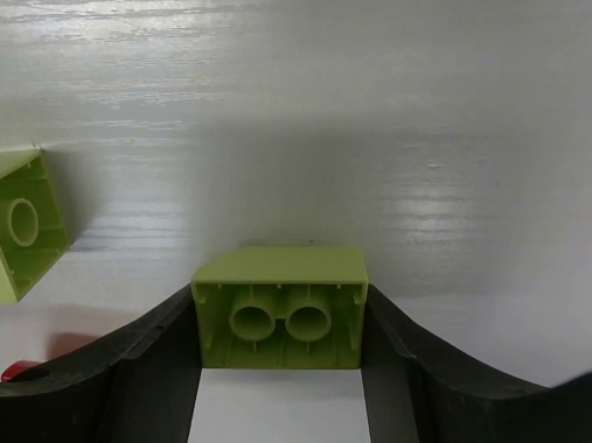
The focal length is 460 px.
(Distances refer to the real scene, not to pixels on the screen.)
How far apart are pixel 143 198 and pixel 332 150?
0.058 meters

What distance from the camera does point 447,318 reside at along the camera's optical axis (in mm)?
157

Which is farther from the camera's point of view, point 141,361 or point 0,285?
point 0,285

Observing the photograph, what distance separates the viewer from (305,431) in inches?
7.05

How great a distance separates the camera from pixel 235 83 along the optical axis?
0.404 feet

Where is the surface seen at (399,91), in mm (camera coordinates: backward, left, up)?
(-125, -28, 35)

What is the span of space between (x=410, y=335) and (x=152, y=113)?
0.290 ft

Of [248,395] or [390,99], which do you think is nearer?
[390,99]

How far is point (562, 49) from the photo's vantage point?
4.73 inches

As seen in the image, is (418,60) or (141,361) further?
(418,60)

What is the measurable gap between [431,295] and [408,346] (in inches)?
2.61

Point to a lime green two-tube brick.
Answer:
(280,323)

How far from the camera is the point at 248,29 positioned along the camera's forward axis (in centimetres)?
11.8

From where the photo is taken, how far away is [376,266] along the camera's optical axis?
0.483ft

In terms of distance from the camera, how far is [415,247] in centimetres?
14.5

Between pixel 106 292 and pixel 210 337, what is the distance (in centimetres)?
4.4

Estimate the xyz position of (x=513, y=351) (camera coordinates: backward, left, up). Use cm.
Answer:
(-16.3, -7.9, -4.7)

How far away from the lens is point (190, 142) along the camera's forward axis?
130mm
